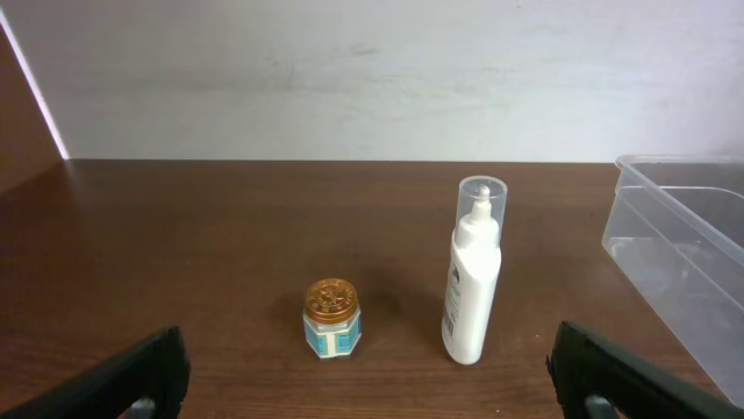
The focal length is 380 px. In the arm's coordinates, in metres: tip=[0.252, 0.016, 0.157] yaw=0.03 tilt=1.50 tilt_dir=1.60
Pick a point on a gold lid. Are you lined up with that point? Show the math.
Gold lid: pixel (331, 304)
Spot straight below the gripper: below the image
Gap right in the image ≈ -0.029 m
Gap up in the image ≈ 0.137 m
Image right, in the arm's axes = (cos(yaw), sin(yaw)) = (cos(0.03), sin(0.03)) = (1.000, 0.030)
Image up, in the arm's axes = (-sin(yaw), cos(yaw)) = (-0.030, 1.000)
Move = gap right × image right + gap up × image up = -0.029 × (1.000, 0.030) + 0.137 × (-0.030, 1.000) = (-0.033, 0.136) m
Goal = tip + move = (0.252, 0.016) + (-0.033, 0.136) = (0.219, 0.152) m
Length of the move = √((-0.033)² + 0.136²) = 0.140 m
Lined up (within 0.02 m)? 0.140 ≥ 0.02, so no
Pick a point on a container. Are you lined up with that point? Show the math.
Container: pixel (672, 240)
Spot straight below the gripper: below the image
Gap right in the image ≈ 0.251 m
Gap up in the image ≈ 0.192 m
Image right, in the arm's axes = (cos(yaw), sin(yaw)) = (cos(0.03), sin(0.03)) = (1.000, 0.030)
Image up, in the arm's axes = (-sin(yaw), cos(yaw)) = (-0.030, 1.000)
Move = gap right × image right + gap up × image up = 0.251 × (1.000, 0.030) + 0.192 × (-0.030, 1.000) = (0.245, 0.200) m
Goal = tip + move = (0.252, 0.016) + (0.245, 0.200) = (0.497, 0.216) m
Length of the move = √(0.245² + 0.200²) = 0.316 m
Lined up (within 0.02 m)? 0.316 ≥ 0.02, so no
